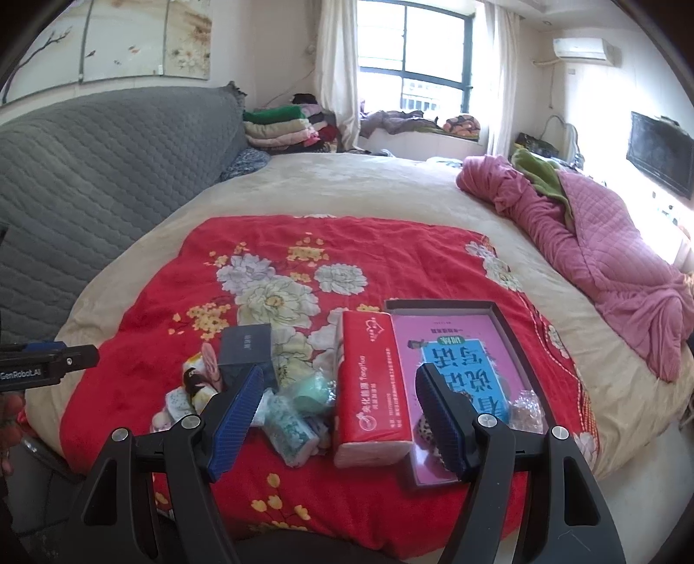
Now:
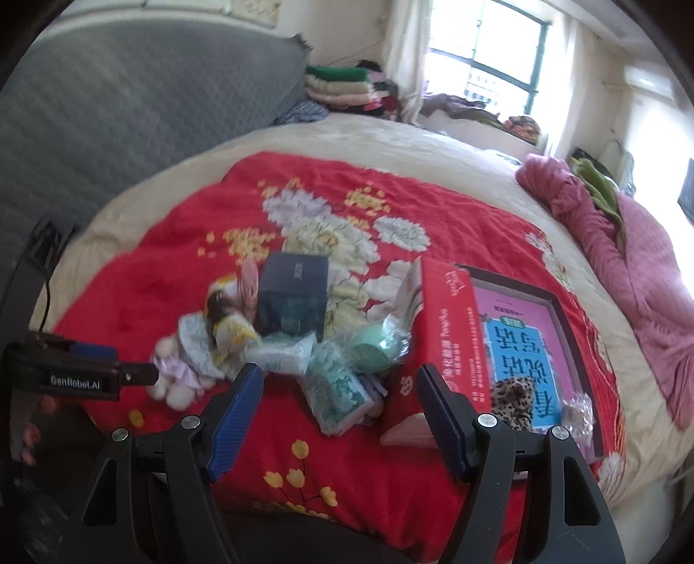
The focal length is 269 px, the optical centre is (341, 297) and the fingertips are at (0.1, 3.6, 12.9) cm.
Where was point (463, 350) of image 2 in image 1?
[381, 387]
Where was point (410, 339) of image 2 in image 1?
[336, 386]
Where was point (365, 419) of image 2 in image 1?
[319, 451]
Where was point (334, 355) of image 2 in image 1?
[283, 407]
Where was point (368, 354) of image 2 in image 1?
[305, 403]
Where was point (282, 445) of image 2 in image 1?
[260, 479]
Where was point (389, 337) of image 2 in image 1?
[319, 387]
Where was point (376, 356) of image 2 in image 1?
[311, 403]
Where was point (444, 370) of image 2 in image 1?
[363, 407]
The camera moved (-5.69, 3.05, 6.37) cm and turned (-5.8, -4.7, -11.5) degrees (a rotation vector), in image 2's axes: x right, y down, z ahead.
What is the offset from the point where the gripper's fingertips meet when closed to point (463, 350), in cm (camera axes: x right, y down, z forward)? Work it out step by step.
Same point in image 1: (381, 387)
Lens distortion: too large to triangulate
Depth by eye ≈ 20.6 cm
Right of the camera ≈ 10.2 cm
Down from the camera ≈ 4.5 cm
From the fingertips = (right, down, depth) - fingertips = (10.2, 4.5, 20.6) - (0.1, 3.6, 12.9) = (10.1, 0.9, 7.7) cm
Would closing now pinch that exact spot? no
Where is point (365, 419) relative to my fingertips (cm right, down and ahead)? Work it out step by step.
Same point in image 1: (319, 451)
Lens distortion: too large to triangulate
Depth by eye ≈ 22.9 cm
Right of the camera ≈ 2.1 cm
Down from the camera ≈ 11.3 cm
From the fingertips = (right, down, depth) - fingertips = (2.1, 11.3, 22.9) - (0.1, 3.6, 12.9) = (2.0, 7.7, 10.0) cm
Would closing now pinch that exact spot? no
